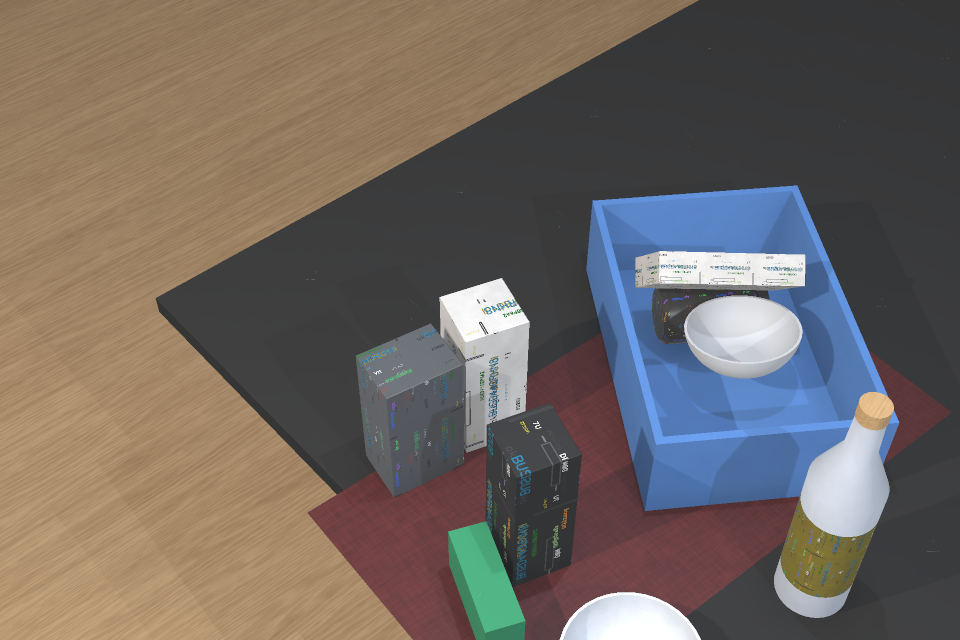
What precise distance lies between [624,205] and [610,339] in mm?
172

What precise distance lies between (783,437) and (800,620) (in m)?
0.188

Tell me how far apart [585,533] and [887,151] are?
80.2 centimetres

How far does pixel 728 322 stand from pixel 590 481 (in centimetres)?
26.3

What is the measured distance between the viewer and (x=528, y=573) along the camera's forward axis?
1.326m

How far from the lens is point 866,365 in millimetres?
1387

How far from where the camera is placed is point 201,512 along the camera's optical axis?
218.9cm

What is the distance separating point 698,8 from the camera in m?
2.070

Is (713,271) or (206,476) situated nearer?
(713,271)

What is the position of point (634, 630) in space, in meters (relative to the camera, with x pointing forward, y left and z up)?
(1.288, -0.157, -0.315)

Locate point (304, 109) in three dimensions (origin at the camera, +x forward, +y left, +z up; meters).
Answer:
(2.954, 0.408, 0.490)

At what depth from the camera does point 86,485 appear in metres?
2.227

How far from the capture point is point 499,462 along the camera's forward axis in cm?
123.1

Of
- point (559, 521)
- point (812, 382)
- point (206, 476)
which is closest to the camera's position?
point (559, 521)

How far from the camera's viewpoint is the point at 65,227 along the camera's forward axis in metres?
2.678

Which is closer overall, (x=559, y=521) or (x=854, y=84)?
(x=559, y=521)

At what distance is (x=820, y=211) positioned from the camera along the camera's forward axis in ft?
5.695

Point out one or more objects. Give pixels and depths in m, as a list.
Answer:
- bowl (742,335): 1.510 m
